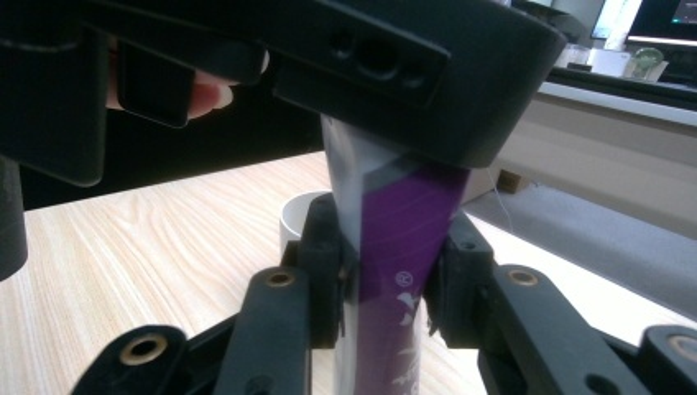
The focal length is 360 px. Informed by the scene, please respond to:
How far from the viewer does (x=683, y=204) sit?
1195mm

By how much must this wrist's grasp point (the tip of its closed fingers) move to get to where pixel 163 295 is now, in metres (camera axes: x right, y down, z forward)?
(-0.164, 0.073, 0.188)

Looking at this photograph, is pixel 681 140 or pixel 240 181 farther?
pixel 681 140

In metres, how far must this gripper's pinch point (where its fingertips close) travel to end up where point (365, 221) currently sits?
0.04

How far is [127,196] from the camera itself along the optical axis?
0.43 metres

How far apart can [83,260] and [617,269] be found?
1.95 m

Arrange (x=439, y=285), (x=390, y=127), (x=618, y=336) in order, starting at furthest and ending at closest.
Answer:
1. (x=618, y=336)
2. (x=439, y=285)
3. (x=390, y=127)

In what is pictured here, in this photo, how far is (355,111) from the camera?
0.06 metres

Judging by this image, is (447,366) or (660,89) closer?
(447,366)

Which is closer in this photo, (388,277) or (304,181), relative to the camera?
(388,277)

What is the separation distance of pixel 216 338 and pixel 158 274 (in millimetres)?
298

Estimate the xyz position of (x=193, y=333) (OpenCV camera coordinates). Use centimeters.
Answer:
(-11.7, 10.2, 27.0)

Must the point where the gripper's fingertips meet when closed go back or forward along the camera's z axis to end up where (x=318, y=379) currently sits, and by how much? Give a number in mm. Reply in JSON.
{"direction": "forward", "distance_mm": 135}

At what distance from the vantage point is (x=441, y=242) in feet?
0.26

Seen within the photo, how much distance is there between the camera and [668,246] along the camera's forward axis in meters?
1.84

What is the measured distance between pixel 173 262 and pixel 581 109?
1497 millimetres

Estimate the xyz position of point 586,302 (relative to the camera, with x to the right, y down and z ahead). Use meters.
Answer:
(0.239, 0.103, 0.354)

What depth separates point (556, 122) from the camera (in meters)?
1.41

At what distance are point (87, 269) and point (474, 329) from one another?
354 mm

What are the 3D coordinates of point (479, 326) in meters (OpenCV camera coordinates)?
(0.029, 0.028, 0.078)

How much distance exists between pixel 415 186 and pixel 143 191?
460 mm

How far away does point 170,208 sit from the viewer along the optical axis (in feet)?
1.38

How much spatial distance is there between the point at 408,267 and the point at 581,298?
0.36 meters

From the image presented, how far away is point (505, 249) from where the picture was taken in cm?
42.4

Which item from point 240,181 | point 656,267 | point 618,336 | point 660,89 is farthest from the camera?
point 656,267

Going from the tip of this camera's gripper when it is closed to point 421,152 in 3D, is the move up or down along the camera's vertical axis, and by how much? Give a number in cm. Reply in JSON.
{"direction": "up", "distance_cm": 1.6}

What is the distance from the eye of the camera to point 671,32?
138.4cm
